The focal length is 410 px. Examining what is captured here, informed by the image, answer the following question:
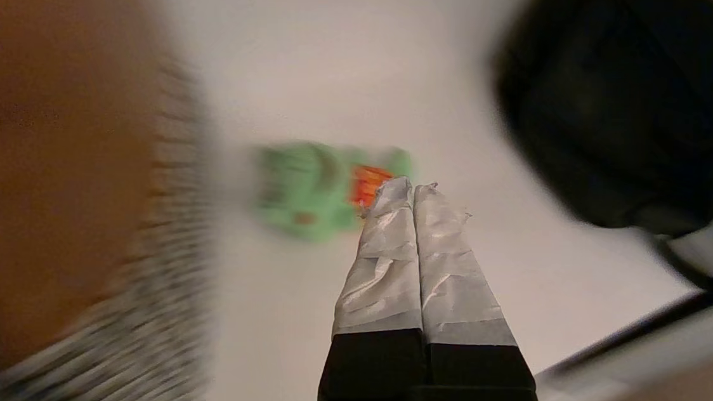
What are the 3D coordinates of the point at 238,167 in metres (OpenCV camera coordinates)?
(-0.148, -0.042, 0.526)

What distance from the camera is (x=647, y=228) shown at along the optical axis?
495 millimetres

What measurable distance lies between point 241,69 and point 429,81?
0.308m

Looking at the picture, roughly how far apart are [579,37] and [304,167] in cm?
41.5

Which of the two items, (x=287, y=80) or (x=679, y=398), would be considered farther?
(x=679, y=398)

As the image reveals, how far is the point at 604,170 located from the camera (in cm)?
50.7

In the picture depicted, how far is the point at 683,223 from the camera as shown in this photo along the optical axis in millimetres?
473

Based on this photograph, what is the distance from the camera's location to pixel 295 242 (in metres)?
0.465

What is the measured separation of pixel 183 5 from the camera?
0.447 m

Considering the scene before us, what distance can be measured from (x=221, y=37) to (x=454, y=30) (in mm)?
341

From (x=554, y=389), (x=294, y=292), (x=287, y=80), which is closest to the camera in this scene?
(x=294, y=292)

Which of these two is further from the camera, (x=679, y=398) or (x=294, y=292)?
(x=679, y=398)

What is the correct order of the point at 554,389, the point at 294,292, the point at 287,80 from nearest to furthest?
the point at 294,292 < the point at 287,80 < the point at 554,389

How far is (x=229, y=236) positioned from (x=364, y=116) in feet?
0.906

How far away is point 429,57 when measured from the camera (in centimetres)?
64.5

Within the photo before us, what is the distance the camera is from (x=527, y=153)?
61.7 cm

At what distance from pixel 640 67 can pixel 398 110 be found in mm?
320

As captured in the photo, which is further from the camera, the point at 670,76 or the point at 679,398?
the point at 679,398

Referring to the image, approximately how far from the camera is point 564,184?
53.6 cm

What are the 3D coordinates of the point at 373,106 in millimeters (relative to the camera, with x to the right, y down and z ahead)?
(28, -144, 636)

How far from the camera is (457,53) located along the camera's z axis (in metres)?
0.661

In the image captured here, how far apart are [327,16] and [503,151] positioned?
0.316 m

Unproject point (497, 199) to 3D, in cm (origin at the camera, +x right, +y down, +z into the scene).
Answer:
(19.2, -0.1, 55.1)
